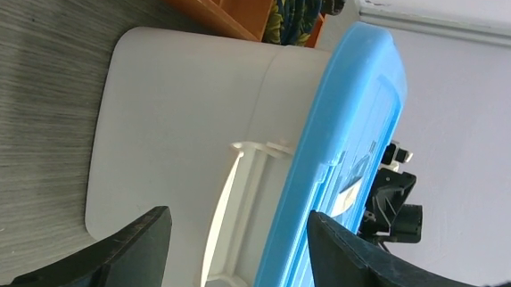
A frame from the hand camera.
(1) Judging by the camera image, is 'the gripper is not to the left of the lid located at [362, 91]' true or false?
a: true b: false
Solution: b: false
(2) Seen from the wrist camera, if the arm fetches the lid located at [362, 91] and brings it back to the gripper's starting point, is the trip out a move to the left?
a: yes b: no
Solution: b: no
